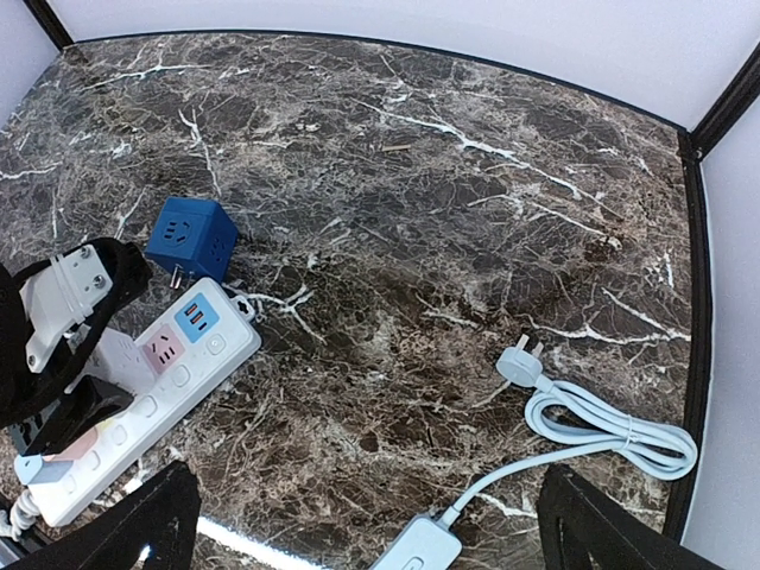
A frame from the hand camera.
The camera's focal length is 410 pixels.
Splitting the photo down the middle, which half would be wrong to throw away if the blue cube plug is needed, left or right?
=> Left.
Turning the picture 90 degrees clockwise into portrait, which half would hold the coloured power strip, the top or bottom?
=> Top.
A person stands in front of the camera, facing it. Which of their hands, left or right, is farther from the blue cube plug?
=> Left.
